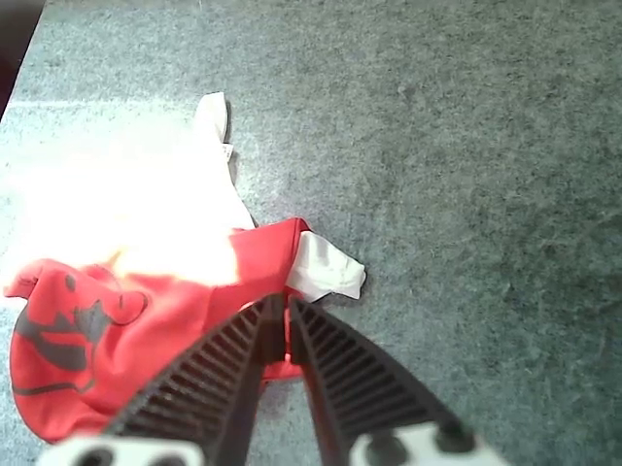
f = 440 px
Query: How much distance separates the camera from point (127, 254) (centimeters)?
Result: 27.2 cm
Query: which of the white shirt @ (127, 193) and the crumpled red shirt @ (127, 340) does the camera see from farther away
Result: The white shirt
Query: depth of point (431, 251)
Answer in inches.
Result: 11.1 in
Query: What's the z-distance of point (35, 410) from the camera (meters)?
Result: 0.272 m
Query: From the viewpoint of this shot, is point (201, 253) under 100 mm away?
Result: No
